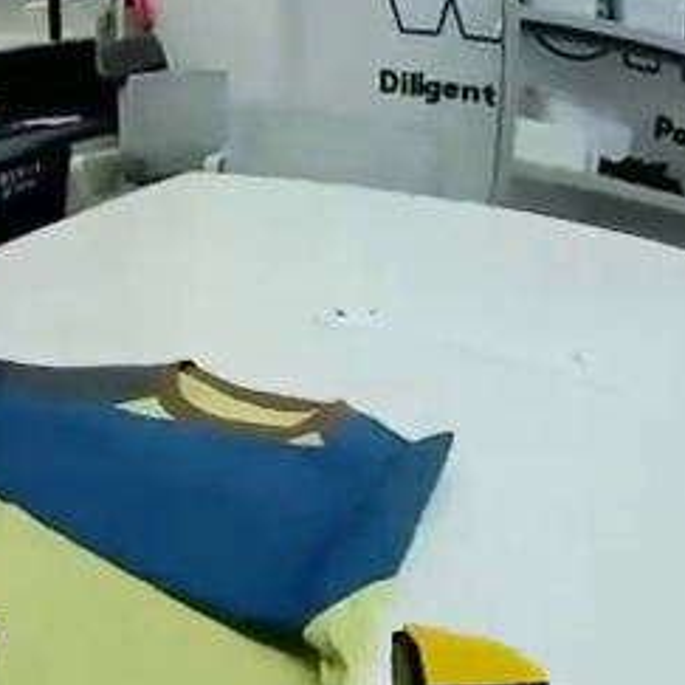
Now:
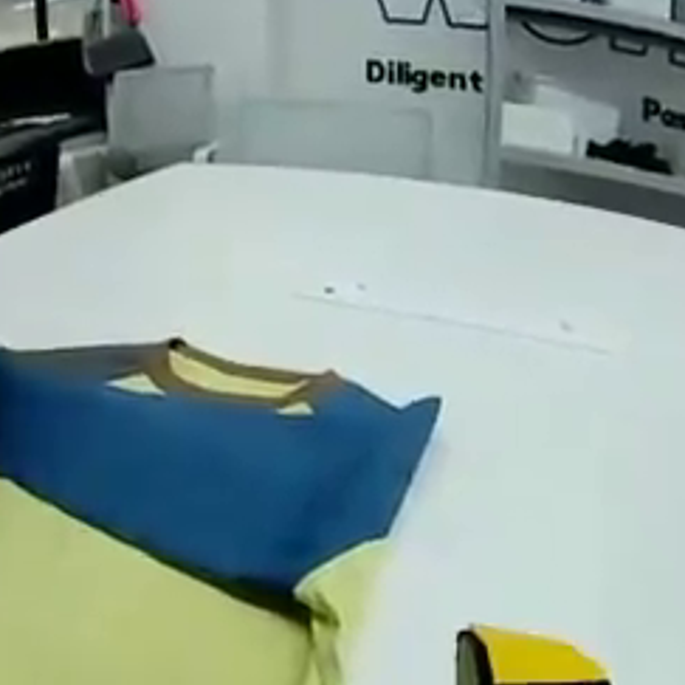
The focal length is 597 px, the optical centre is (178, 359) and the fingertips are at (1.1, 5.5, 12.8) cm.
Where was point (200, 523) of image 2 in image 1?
[208, 558]
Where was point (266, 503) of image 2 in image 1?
[275, 538]
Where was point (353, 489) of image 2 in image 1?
[363, 526]
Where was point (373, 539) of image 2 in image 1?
[383, 579]
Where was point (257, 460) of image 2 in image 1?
[267, 493]
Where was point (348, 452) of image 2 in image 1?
[358, 487]
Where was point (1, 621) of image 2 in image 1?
[9, 653]
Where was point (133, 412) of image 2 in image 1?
[143, 438]
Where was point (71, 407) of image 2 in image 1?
[81, 430]
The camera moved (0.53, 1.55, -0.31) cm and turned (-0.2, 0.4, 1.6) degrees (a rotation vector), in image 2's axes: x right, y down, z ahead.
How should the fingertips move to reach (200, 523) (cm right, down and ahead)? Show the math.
In image 1: (208, 558)
Lens distortion: too large to triangulate
Depth by eye ≈ 28.4 cm
Right of the camera ≈ 1.0 cm
Down from the camera ≈ 8.0 cm
Offset = (right, down, depth) - fingertips = (1.0, 8.0, 28.4) - (1.1, 5.5, 12.8) = (-0.1, 2.5, 15.6) cm
Would the fingertips close on that exact spot? no
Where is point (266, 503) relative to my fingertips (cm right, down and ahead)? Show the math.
In image 1: (275, 538)
Lens distortion: too large to triangulate
Depth by eye ≈ 29.1 cm
Right of the camera ≈ 4.4 cm
Down from the camera ≈ 7.2 cm
Offset = (right, down, depth) - fingertips = (4.4, 7.2, 29.1) - (1.1, 5.5, 12.8) = (3.3, 1.7, 16.3) cm
Would the fingertips close on that exact spot? no
